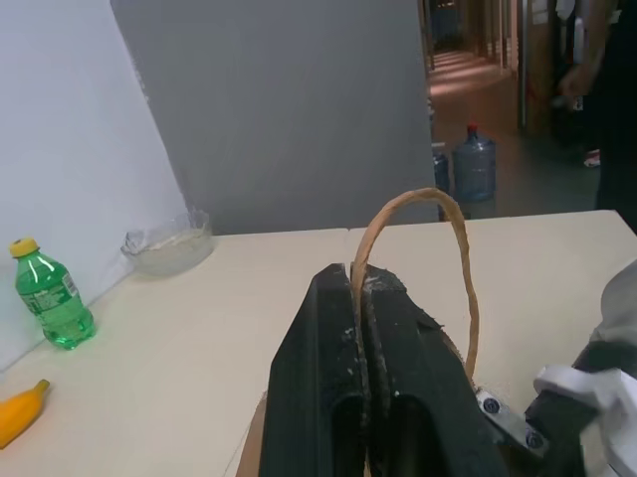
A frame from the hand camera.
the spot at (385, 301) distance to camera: 7.4cm.
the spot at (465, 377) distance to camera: 6.1cm.
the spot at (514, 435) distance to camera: 16.5cm.
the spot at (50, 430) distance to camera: 40.1cm.
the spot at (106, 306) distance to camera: 62.9cm.
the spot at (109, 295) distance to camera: 66.1cm.
